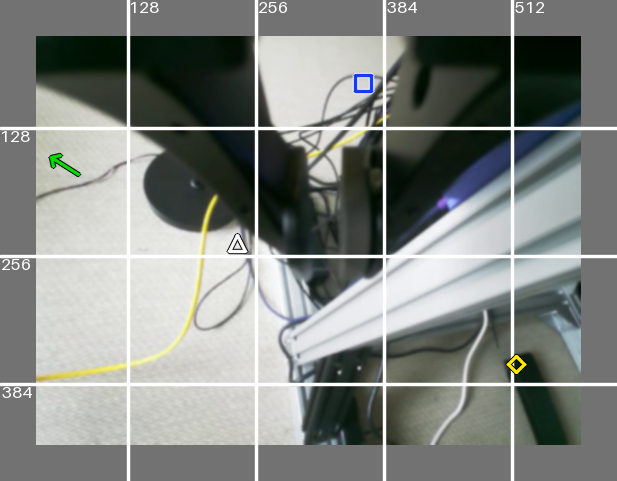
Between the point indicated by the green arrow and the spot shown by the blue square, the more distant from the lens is the spot shown by the blue square.
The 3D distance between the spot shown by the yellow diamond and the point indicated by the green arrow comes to 1142mm.
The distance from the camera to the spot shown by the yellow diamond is 726mm.
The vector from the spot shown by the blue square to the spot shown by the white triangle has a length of 765mm.
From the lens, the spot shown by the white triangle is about 697mm away.
